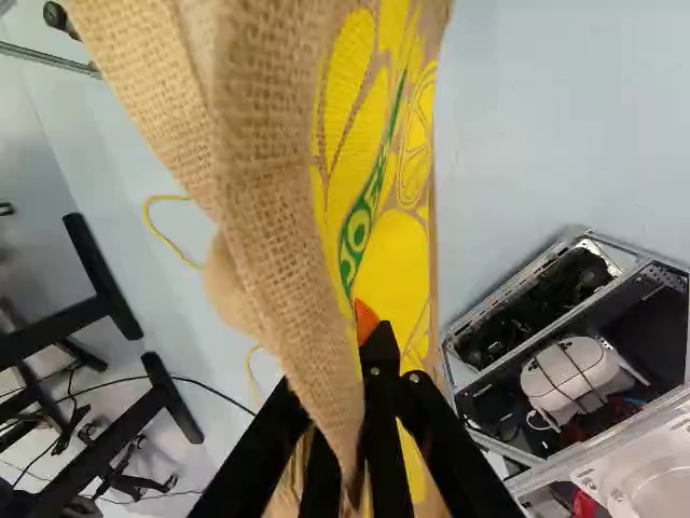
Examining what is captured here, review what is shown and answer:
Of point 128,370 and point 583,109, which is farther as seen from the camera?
point 128,370

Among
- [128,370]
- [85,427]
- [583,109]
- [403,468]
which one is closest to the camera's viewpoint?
[403,468]

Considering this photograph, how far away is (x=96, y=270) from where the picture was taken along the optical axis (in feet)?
3.449

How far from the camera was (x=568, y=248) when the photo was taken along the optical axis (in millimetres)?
709

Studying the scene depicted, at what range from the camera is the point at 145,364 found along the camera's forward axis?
1.222m

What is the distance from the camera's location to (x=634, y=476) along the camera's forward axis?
0.349 metres

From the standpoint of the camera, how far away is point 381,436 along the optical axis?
0.099 metres

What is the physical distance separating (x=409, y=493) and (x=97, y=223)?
1436 millimetres

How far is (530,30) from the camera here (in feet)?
1.994

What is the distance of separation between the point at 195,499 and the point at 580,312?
2.417m

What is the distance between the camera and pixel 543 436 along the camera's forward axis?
501mm

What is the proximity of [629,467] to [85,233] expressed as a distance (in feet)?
5.541

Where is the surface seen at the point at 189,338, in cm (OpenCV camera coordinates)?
(-75.1, 30.8, 116.0)

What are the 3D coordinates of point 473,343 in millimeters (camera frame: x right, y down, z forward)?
(373, 231, 810)

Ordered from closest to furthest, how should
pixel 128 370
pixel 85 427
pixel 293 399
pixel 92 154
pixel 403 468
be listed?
pixel 403 468 < pixel 293 399 < pixel 92 154 < pixel 128 370 < pixel 85 427

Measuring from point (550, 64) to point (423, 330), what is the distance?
783 mm

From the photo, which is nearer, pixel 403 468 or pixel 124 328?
pixel 403 468

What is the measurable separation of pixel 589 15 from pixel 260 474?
1026 millimetres

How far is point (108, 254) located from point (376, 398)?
1420 millimetres

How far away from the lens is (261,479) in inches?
3.59

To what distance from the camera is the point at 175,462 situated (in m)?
1.560

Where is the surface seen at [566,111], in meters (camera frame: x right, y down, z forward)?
(0.554, -0.415, 0.660)
